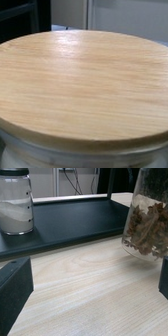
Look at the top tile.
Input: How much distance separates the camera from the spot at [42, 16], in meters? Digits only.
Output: 1.5
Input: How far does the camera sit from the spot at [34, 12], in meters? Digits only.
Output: 0.4
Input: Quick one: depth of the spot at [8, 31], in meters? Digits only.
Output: 1.5
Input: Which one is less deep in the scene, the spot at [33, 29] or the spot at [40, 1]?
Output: spot at [33, 29]
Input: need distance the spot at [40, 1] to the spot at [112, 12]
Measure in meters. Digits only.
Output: 0.5
